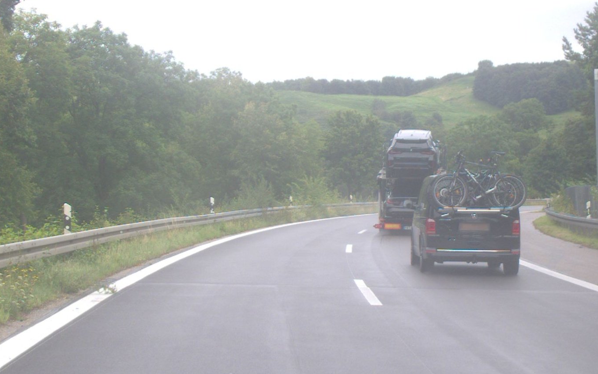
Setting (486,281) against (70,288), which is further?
(486,281)

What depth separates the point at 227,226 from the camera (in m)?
51.1

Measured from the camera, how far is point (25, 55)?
67262 mm

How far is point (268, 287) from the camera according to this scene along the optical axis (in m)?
24.4

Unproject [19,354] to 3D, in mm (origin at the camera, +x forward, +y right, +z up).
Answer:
(14003, -2602, -1548)

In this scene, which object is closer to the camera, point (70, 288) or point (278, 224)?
point (70, 288)

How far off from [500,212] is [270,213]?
37855mm

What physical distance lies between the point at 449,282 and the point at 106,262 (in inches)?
240

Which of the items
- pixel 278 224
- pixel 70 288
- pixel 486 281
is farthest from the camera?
pixel 278 224

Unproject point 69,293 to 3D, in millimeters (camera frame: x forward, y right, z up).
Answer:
(21002, -3206, -1474)

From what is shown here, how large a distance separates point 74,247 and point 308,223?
1804 inches

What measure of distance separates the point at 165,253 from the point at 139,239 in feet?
2.93

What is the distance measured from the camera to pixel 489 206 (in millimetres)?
27541

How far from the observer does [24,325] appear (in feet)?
55.3

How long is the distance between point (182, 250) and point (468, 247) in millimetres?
10829

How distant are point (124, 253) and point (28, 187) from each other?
116 feet

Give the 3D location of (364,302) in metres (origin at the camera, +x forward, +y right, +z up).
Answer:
(21.35, 0.93, -1.62)

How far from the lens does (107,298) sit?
69.6ft

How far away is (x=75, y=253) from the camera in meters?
24.8

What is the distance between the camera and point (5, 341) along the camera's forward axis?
49.6ft

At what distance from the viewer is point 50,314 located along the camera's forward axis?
18444 millimetres

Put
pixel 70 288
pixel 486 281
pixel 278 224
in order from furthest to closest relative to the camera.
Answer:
pixel 278 224
pixel 486 281
pixel 70 288
